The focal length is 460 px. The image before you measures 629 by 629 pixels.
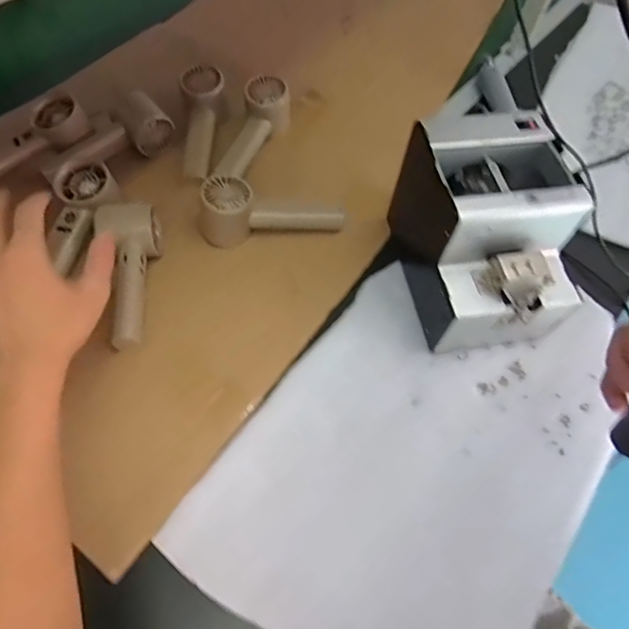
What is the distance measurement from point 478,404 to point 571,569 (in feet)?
0.693

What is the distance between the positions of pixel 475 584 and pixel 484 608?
0.019 metres

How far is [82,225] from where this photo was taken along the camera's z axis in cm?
45.9

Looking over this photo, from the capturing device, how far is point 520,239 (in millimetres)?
418

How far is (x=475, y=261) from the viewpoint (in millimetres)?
431

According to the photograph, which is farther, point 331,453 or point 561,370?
point 561,370

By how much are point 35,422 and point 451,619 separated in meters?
0.358

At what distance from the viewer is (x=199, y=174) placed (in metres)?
0.530

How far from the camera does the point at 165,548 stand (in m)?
0.363

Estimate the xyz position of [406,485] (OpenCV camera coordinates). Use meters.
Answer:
(0.084, 0.156, 0.416)

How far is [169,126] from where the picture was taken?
54.9 cm

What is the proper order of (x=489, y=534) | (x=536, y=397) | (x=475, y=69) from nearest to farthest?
(x=489, y=534) → (x=536, y=397) → (x=475, y=69)

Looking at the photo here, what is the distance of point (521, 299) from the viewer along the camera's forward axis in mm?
420

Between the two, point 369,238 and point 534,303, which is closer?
point 534,303

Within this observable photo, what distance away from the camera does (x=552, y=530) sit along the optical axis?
405 mm

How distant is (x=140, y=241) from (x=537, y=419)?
0.427 m

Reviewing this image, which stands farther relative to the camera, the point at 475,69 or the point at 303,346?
the point at 475,69

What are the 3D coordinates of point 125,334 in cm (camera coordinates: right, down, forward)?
(-18.0, 1.9, 43.5)

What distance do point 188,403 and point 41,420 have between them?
156mm

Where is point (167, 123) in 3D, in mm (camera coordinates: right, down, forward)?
(-176, -230, 547)

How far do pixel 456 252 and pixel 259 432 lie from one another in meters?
0.245

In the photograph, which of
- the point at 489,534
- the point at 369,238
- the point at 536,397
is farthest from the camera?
the point at 369,238

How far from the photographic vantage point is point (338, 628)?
14.25 inches
